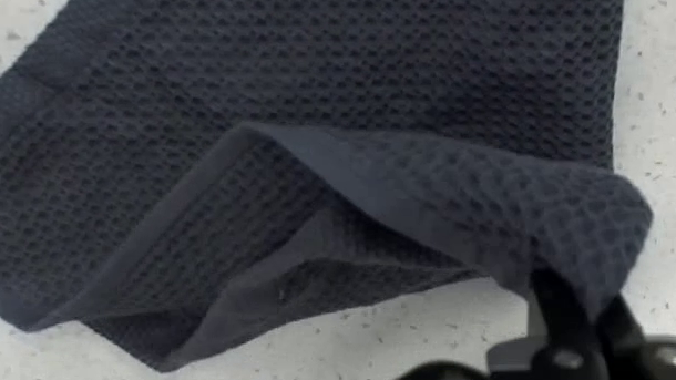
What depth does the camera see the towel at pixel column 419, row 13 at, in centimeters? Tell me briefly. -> Estimated at 24.9 cm.
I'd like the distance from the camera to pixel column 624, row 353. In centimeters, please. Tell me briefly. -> Its depth is about 12.5 cm.
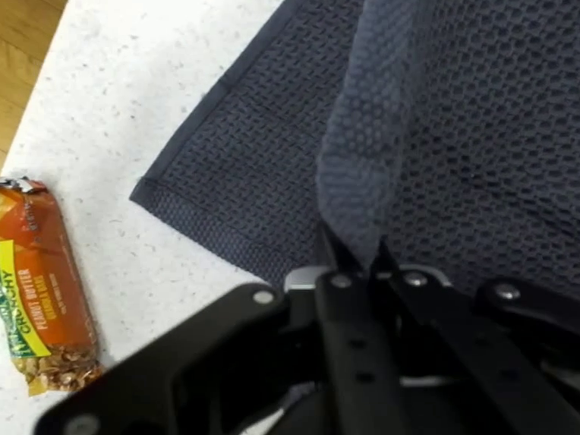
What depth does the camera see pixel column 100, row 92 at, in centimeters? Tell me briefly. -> Estimated at 25.5 cm.
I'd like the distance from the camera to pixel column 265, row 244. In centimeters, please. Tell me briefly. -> Its depth is about 27.3 cm.
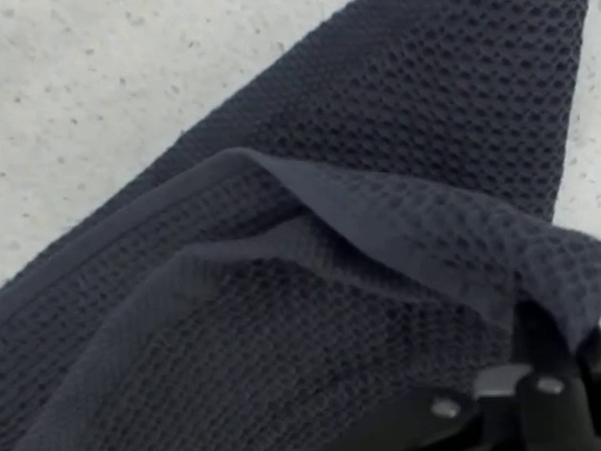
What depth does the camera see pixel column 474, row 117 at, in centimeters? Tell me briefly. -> Estimated at 23.4 cm.
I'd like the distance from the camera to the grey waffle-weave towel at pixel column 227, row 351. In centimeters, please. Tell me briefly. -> Its depth is about 27.2 cm.
